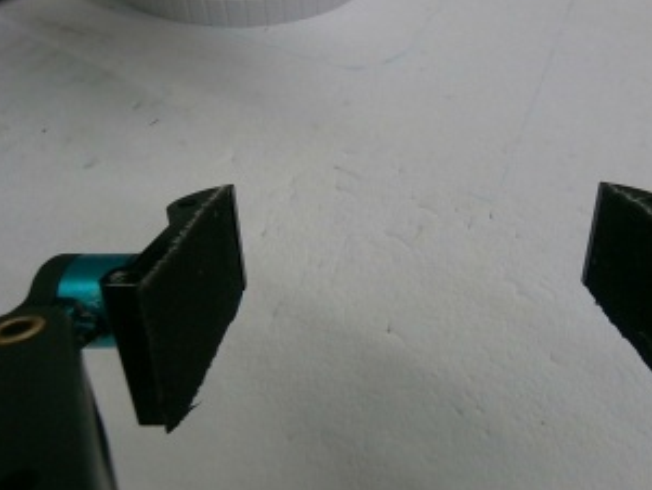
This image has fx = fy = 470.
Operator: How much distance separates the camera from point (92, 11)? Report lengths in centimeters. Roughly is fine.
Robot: It's 27 cm away.
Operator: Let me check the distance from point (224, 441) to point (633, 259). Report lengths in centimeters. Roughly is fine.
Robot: Around 11 cm, point to point.
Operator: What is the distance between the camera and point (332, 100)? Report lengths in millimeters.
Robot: Approximately 220 mm.
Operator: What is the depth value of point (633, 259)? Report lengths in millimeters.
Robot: It's about 85 mm away.
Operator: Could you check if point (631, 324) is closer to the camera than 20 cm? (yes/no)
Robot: Yes.
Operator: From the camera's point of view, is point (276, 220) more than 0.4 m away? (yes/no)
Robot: No.
